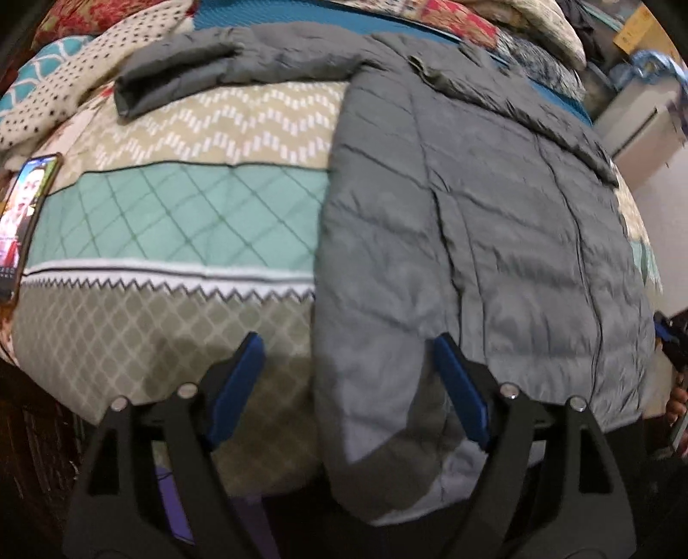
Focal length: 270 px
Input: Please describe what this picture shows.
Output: A grey quilted jacket lies spread out on a patterned bed covering, with a phone to the left, assorted fabrics behind it, and dark gripper jaws with blue pads in the foreground.
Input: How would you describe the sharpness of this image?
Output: The image is somewhat soft and slightly blurred, though the main items remain recognisable.
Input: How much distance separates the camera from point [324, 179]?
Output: 17.1 centimeters
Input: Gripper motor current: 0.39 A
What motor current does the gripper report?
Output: The gripper reports a motor current of 0.39 A.
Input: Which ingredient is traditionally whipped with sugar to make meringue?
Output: Egg whites.
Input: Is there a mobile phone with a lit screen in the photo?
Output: Yes, there is.
